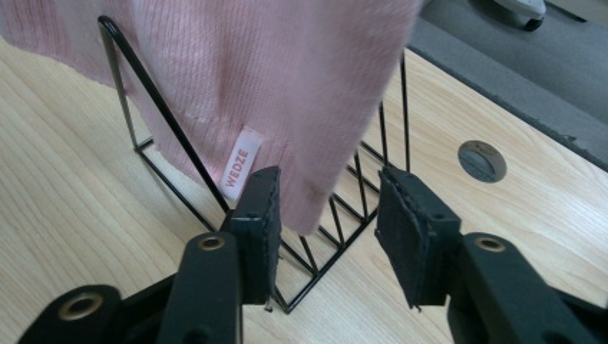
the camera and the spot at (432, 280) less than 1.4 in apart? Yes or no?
no
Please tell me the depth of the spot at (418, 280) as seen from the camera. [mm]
73 mm
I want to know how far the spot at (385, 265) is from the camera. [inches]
9.7 in
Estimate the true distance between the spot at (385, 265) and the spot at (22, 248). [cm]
27.3 cm
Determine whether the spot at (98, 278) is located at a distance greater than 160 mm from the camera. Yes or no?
yes
